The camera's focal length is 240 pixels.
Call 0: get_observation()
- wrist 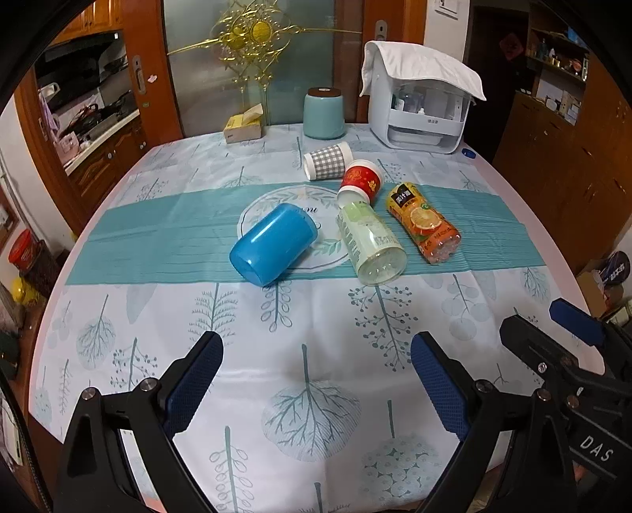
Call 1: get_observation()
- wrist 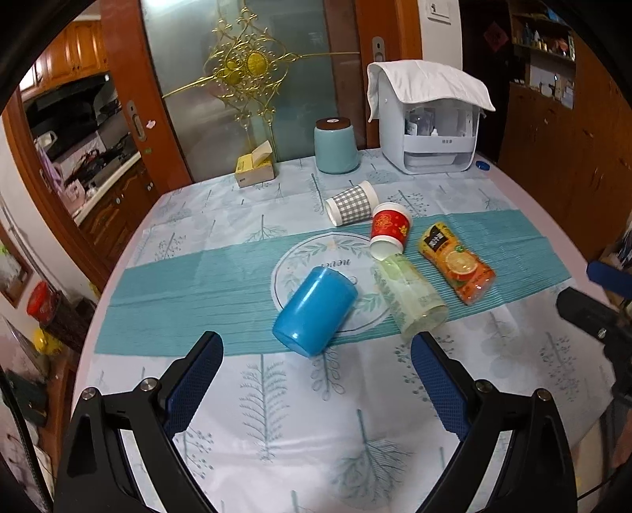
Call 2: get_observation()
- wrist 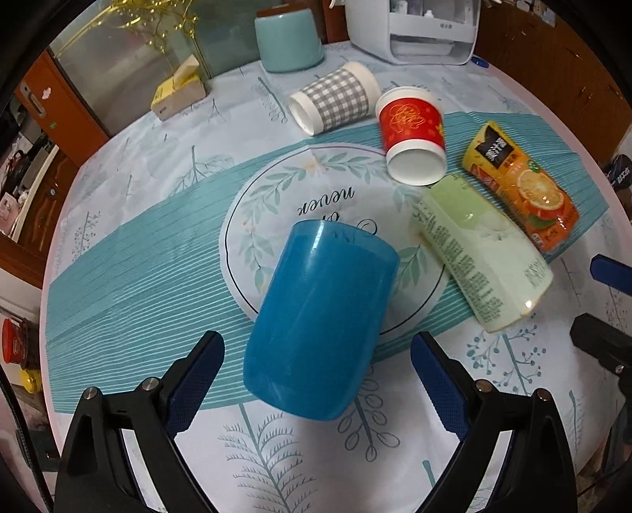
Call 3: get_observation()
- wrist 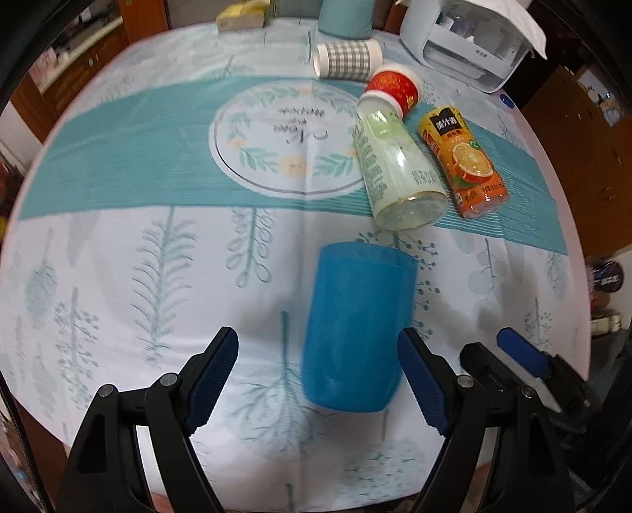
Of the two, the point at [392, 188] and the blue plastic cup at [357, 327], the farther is the point at [392, 188].
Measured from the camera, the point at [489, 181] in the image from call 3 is 18.1 cm away.
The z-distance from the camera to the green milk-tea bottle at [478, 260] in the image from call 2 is 12.3 cm.
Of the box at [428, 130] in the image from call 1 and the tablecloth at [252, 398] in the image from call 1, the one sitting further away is the box.
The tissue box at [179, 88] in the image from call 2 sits 29.3 cm from the camera.
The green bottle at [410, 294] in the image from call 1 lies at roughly 26.7 cm from the camera.
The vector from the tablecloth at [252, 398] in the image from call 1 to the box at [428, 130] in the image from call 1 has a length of 64.2 cm.
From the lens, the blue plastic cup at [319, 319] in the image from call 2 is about 11.6 cm away.
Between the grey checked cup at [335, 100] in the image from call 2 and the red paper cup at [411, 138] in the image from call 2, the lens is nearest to the red paper cup.
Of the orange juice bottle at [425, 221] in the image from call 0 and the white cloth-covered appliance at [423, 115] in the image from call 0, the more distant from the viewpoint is the white cloth-covered appliance.
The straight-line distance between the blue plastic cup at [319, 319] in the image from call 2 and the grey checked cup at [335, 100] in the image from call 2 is 21.0 cm.
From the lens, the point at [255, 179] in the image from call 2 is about 22.9 cm away.
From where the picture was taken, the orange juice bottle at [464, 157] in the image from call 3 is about 19.6 cm away.
